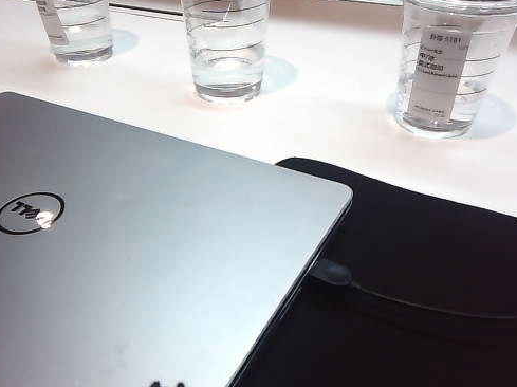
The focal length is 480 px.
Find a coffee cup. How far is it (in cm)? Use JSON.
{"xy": [225, 29], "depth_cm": 40.1}
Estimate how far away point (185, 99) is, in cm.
46.0
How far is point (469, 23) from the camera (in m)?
0.321
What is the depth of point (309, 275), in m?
0.252
